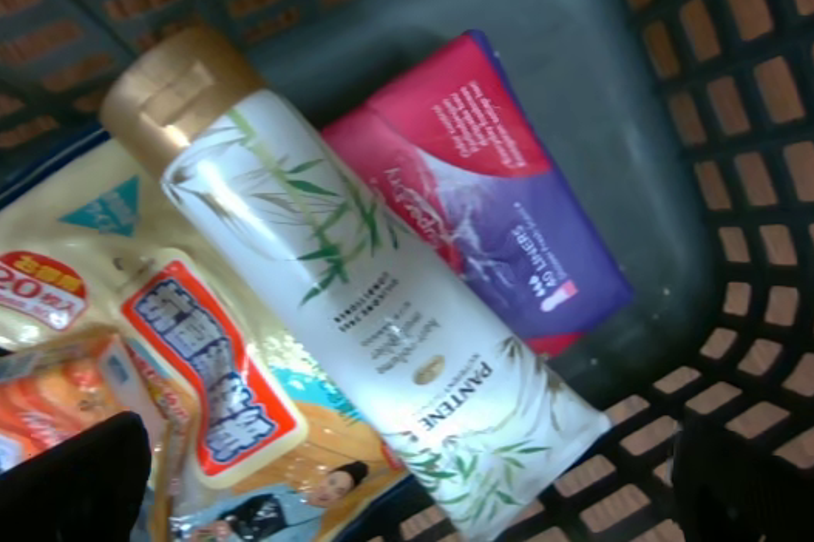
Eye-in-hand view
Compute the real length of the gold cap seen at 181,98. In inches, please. 1.7 in
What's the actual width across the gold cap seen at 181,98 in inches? 1.0 in
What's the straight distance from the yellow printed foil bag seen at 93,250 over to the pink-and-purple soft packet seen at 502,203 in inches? 6.3 in
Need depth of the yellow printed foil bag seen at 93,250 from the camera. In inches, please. 7.6 in
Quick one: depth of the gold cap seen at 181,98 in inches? 5.6 in
